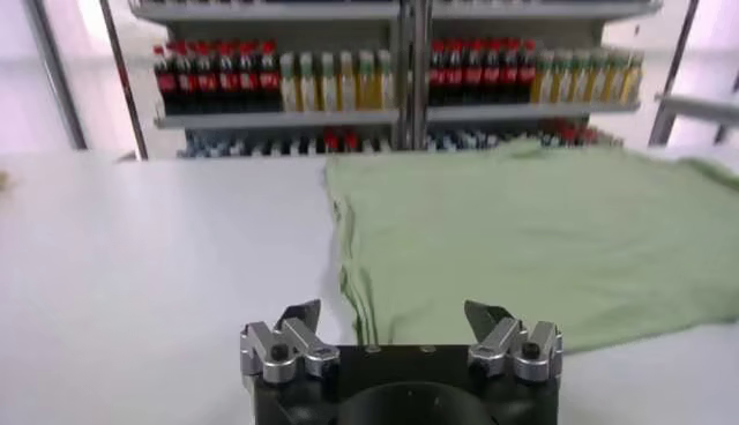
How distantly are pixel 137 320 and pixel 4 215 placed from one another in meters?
0.316

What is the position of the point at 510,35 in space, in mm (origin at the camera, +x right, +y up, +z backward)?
(496, 635, -1338)

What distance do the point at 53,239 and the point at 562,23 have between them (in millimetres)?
1585

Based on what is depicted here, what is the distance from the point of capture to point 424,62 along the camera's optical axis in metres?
1.190

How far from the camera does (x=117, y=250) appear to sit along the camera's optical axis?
0.368 metres

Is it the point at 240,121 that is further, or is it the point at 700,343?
the point at 240,121

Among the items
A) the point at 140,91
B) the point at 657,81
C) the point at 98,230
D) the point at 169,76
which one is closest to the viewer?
the point at 98,230

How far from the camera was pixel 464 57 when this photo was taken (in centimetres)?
121.1

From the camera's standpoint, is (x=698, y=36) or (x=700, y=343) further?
(x=698, y=36)

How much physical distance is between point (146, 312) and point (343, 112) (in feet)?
3.402

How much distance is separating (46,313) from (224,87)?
1007mm

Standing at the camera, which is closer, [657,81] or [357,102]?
[357,102]

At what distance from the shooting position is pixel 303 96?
121.2 cm

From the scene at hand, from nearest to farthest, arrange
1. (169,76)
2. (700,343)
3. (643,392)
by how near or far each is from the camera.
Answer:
(643,392)
(700,343)
(169,76)

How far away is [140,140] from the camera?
128.7 cm

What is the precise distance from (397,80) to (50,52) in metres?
1.733

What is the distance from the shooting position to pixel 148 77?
4.407 ft

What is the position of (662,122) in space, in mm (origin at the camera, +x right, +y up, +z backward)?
(1069, 335, -1380)

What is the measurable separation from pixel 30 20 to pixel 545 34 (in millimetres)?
2214

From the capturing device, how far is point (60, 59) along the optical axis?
183.2cm

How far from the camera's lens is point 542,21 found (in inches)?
53.20

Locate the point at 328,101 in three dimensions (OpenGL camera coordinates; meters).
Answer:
(-0.139, 0.365, -1.225)

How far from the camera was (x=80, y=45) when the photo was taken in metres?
1.818
